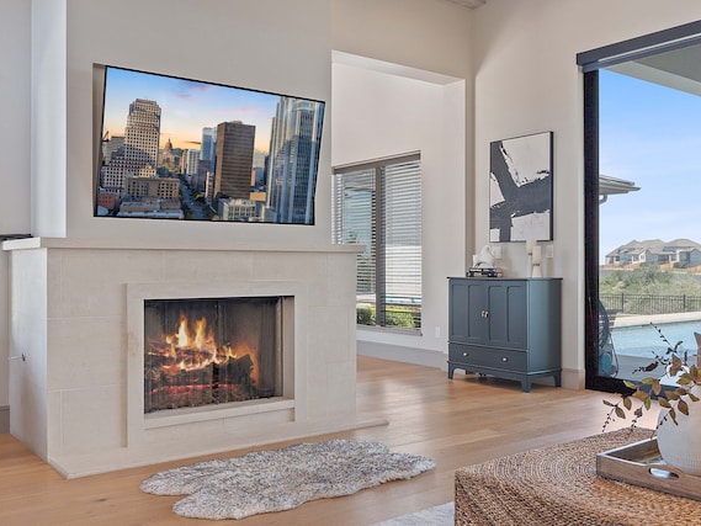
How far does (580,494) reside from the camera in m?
1.87

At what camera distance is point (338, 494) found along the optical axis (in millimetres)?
3055

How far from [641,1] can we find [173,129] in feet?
12.3

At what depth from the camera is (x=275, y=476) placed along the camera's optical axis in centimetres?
330

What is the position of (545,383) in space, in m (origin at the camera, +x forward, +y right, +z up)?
(5.99, 1.68, -1.04)

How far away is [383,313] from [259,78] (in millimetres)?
3956

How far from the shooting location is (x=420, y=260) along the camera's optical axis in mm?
7353

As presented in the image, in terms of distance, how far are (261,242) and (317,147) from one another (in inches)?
29.7

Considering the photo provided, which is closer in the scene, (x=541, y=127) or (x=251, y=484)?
(x=251, y=484)

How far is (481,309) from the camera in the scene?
6.04m

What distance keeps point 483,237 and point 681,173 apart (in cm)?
190

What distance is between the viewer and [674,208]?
17.1 ft

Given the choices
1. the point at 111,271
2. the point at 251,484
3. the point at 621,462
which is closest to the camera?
the point at 621,462

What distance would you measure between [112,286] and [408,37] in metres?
3.82

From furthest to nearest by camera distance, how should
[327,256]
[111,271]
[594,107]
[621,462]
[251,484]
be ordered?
[594,107], [327,256], [111,271], [251,484], [621,462]

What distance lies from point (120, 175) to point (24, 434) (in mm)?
1577

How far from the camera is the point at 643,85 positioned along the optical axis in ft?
17.9

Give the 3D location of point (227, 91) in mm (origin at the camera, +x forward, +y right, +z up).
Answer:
(4232, -742, 1032)

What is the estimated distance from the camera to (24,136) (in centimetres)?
440

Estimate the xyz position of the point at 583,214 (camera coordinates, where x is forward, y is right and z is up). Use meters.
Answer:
(5.78, 1.94, 0.40)

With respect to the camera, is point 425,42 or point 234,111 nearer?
point 234,111

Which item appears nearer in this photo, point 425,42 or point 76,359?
point 76,359

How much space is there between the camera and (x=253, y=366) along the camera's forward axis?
4405mm
